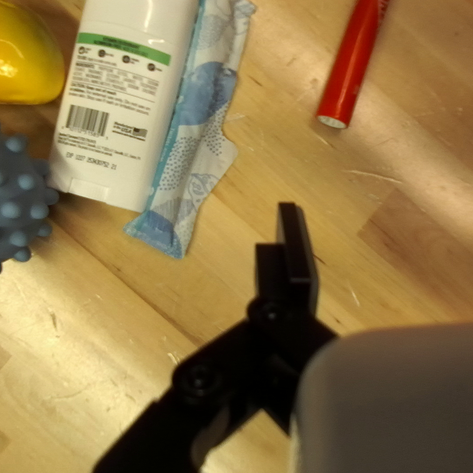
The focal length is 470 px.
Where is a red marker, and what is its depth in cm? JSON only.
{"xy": [337, 105], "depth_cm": 24.3}
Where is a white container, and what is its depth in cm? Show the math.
Location: (135, 32)
Opposite edges: (67, 81), (173, 107)
Size in pixels = sqrt((173 - 67)**2 + (107 - 81)**2) = 109 px
Real size ~ 5.4 cm
Distance = focal length * real size / size in pixels = 470 * 5.4 / 109 = 23.3 cm
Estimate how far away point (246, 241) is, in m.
0.258
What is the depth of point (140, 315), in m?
0.258
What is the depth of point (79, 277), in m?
0.257
